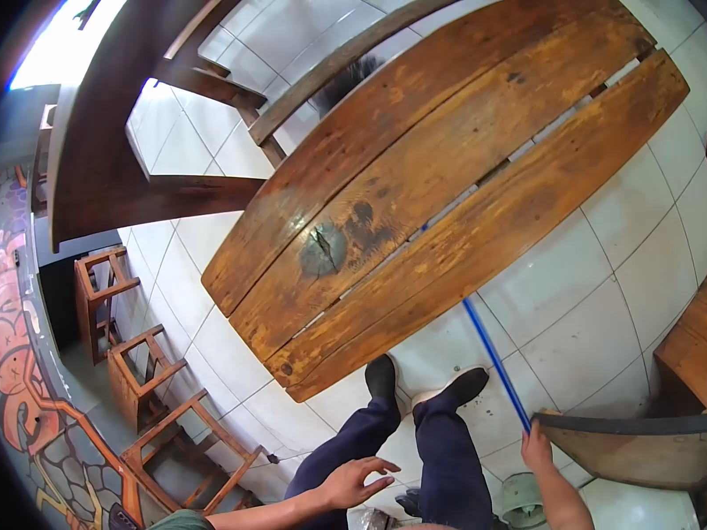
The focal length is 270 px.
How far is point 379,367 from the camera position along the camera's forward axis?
814 mm

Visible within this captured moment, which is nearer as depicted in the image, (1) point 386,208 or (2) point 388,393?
(1) point 386,208

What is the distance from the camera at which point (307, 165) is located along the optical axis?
353 millimetres

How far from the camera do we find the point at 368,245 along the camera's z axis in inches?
13.85

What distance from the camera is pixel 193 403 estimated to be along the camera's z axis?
1.206 metres

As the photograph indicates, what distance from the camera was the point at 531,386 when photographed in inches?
27.91

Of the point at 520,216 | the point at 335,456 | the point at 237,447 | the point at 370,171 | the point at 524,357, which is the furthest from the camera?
the point at 237,447

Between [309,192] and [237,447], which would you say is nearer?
[309,192]

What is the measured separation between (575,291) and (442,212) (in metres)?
0.635

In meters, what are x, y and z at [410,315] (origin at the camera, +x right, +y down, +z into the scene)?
(0.076, 0.068, 0.354)

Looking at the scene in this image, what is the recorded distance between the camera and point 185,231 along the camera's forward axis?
2269mm

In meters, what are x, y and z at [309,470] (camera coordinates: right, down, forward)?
(-0.113, 0.454, 0.473)

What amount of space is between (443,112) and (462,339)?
0.678 metres

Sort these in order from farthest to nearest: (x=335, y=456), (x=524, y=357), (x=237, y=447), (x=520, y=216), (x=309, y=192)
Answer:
1. (x=237, y=447)
2. (x=524, y=357)
3. (x=335, y=456)
4. (x=309, y=192)
5. (x=520, y=216)

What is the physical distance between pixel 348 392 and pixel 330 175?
78.4 centimetres

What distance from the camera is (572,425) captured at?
1.744 ft

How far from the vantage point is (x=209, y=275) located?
1.530 feet

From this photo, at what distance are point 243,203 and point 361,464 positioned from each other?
481 millimetres

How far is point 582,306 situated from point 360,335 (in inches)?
28.81

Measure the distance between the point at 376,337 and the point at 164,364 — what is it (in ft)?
4.632

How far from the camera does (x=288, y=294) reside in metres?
0.410

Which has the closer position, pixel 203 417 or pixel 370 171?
pixel 370 171

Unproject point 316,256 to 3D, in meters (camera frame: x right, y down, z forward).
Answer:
(-0.052, -0.013, 0.380)
